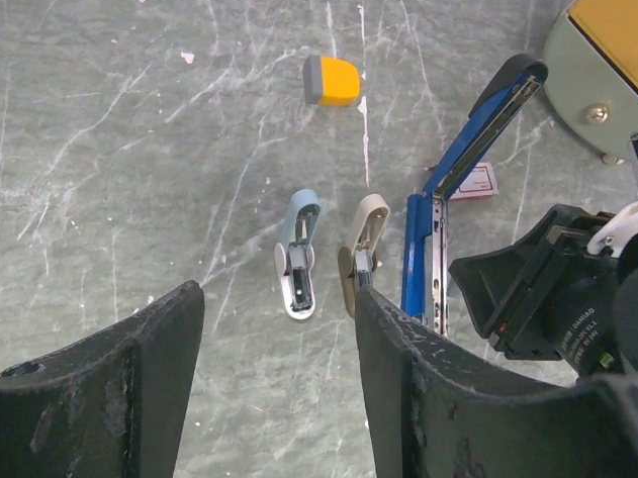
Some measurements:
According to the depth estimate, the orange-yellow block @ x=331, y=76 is 42 cm from the camera.
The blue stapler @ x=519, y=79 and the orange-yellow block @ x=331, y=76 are 17 cm apart.
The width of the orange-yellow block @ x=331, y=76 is 6 cm.
